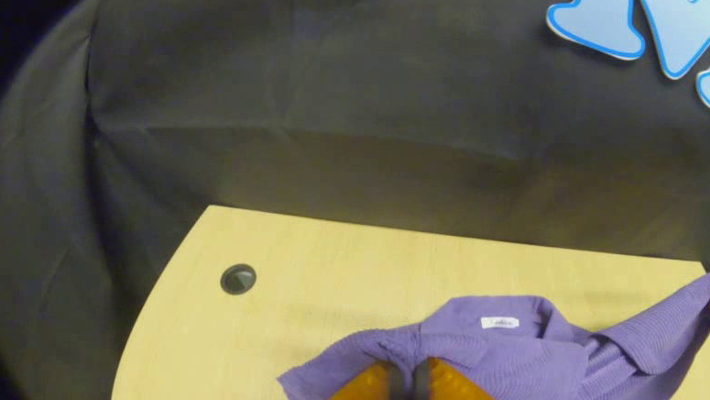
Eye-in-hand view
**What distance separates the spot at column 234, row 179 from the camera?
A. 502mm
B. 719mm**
A

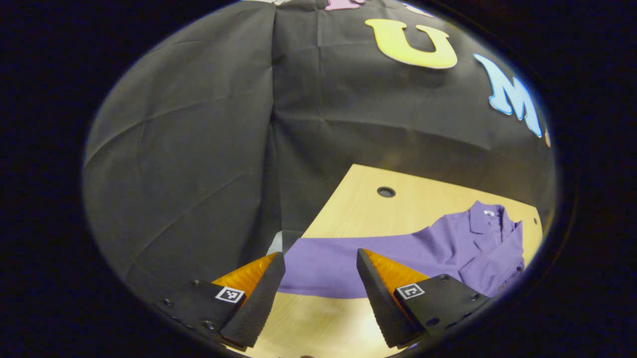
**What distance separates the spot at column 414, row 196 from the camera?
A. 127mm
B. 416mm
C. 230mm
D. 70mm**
B

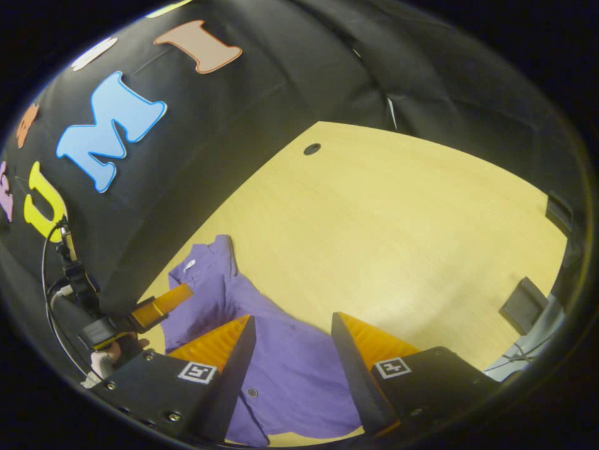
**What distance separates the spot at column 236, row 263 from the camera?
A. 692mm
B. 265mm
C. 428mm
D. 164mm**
C

